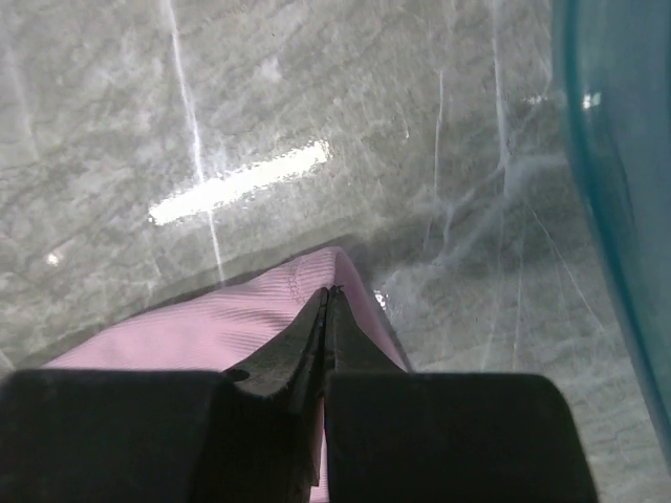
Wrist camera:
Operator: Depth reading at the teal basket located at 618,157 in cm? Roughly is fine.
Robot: around 14 centimetres
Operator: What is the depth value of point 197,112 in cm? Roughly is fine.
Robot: around 16 centimetres
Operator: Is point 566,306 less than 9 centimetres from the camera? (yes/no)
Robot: no
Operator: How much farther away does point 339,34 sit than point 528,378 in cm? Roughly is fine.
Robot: around 11 centimetres
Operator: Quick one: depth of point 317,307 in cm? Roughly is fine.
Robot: around 12 centimetres
